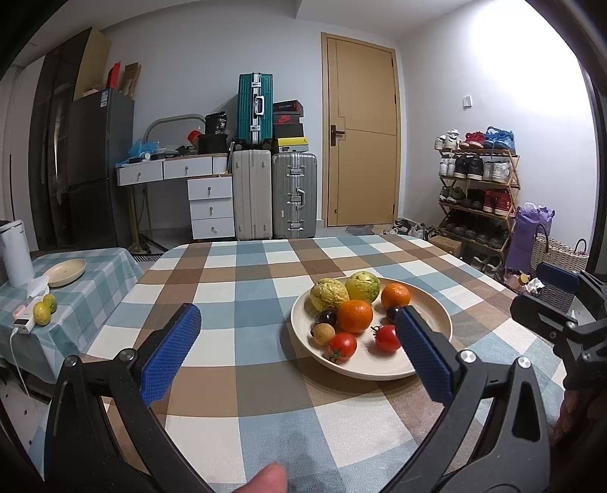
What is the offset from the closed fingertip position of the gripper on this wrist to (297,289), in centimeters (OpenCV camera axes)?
(0.0, 5.0, 23.9)

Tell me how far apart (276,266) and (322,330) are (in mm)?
240

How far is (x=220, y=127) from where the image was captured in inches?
62.43

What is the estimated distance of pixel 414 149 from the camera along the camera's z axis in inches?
90.12

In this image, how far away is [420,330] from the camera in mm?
84

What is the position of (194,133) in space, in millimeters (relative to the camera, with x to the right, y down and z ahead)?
(-888, -900, 1738)

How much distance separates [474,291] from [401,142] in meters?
2.558

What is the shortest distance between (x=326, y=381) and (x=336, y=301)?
104 mm

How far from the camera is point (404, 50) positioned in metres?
1.950

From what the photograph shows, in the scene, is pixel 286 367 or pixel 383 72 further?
pixel 383 72

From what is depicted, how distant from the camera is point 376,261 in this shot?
476mm

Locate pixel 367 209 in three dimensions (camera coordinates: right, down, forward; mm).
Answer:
(795, -318, 2569)

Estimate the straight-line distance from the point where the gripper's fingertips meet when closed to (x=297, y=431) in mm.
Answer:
122

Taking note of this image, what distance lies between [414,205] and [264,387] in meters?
2.658

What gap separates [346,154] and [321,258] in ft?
6.876

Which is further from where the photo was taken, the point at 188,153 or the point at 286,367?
the point at 188,153

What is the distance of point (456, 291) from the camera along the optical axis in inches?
13.28

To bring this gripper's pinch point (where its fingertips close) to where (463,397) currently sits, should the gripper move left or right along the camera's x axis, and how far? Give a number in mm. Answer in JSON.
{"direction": "right", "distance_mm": 49}

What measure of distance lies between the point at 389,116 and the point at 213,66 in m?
1.980

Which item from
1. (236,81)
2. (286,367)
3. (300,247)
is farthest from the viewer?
(236,81)

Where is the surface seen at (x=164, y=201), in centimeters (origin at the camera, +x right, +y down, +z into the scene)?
(-128.7, -35.1, 198.9)

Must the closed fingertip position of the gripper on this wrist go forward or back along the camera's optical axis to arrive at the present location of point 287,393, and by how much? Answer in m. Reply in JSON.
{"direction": "forward", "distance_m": 0.049}

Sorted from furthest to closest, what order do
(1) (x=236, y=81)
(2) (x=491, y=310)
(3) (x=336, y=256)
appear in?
1. (1) (x=236, y=81)
2. (3) (x=336, y=256)
3. (2) (x=491, y=310)

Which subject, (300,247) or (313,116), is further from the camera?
(313,116)

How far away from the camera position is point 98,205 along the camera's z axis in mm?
1411

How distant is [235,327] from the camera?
0.274 metres

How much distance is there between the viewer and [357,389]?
0.181m
